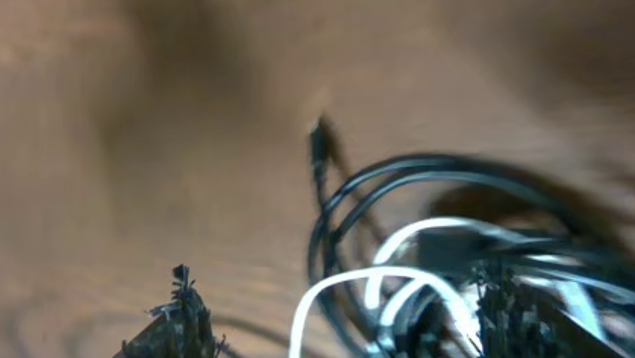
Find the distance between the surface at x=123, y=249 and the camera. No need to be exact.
Looks like 32cm.
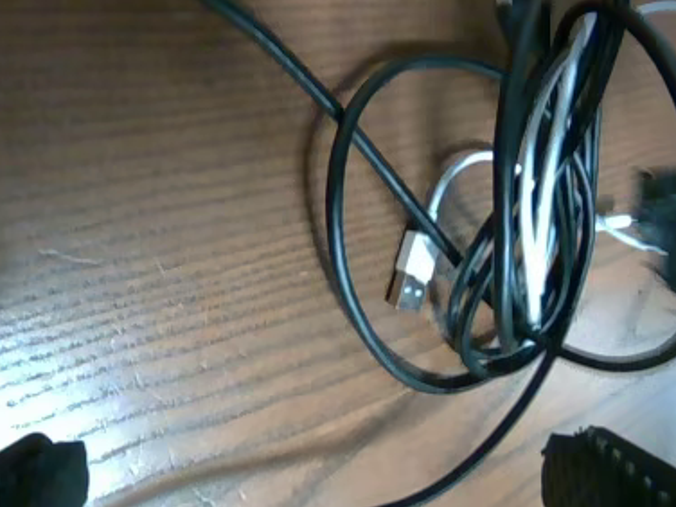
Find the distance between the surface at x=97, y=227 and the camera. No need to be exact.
Looks like 13cm.
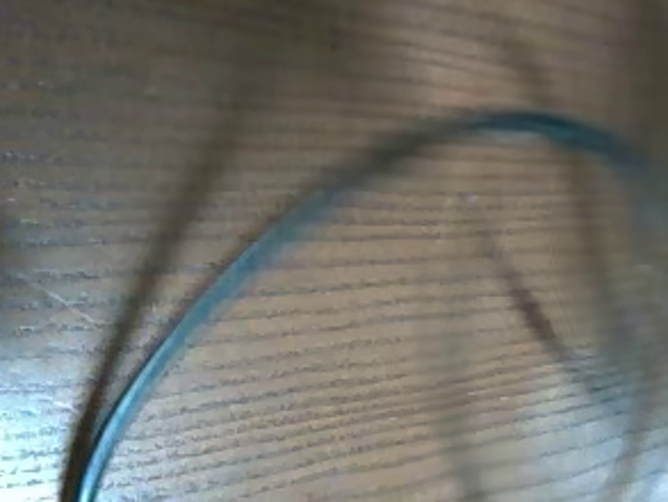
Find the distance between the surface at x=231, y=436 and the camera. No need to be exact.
Looks like 15cm.
